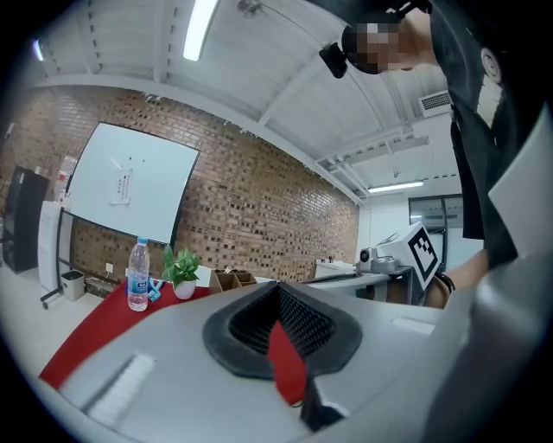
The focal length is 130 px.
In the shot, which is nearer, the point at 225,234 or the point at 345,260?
the point at 225,234

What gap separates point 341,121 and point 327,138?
1.480 ft

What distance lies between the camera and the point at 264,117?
65.75 inches

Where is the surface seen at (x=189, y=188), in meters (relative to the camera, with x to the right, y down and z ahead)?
(-0.963, -0.353, 1.272)

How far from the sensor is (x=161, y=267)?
1.078 metres

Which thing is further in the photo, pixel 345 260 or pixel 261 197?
pixel 345 260

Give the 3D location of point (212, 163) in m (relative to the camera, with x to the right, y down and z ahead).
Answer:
(-0.767, -0.679, 1.418)

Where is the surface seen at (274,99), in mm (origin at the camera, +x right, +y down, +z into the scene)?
(-28, -1755, 1488)

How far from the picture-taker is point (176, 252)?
1.172 meters

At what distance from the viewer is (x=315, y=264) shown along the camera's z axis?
2.377 metres

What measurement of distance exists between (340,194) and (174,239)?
327.8 cm

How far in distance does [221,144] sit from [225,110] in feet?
2.003

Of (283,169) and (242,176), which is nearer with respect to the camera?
(242,176)

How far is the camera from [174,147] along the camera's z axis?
93.0cm

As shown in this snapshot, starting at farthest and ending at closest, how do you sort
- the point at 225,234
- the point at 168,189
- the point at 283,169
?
the point at 283,169
the point at 225,234
the point at 168,189

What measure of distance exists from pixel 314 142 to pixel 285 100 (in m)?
1.072

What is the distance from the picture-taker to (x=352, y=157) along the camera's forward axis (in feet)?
7.613

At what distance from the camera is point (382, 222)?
304.0cm

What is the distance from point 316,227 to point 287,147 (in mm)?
1554

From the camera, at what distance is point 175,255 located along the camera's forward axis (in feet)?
3.824

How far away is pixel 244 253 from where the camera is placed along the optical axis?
160.2 centimetres

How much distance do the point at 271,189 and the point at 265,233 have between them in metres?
0.636

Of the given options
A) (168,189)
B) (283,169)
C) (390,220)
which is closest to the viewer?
(168,189)
